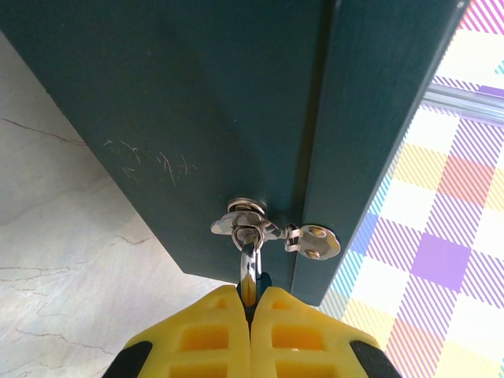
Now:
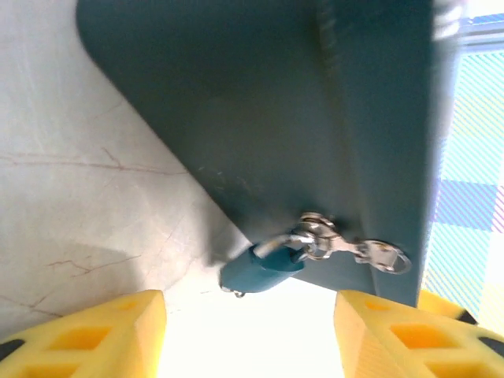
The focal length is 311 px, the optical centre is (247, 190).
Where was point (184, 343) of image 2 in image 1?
out of view
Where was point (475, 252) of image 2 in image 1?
[349, 271]
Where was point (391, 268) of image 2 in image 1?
moved
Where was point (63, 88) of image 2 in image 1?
out of view
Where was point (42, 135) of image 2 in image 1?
out of view
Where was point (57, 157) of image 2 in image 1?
out of view
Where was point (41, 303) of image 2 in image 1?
out of view
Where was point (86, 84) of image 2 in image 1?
out of view
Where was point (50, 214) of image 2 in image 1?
out of view
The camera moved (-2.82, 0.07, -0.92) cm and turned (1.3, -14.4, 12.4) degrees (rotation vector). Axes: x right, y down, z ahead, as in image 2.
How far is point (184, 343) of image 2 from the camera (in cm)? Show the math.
Same point in image 1: out of view, so can't triangulate
Estimated depth ≈ 12.3 cm
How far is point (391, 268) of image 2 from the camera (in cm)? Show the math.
Same point in image 1: it moved, so can't triangulate
Estimated depth ≈ 9.2 cm
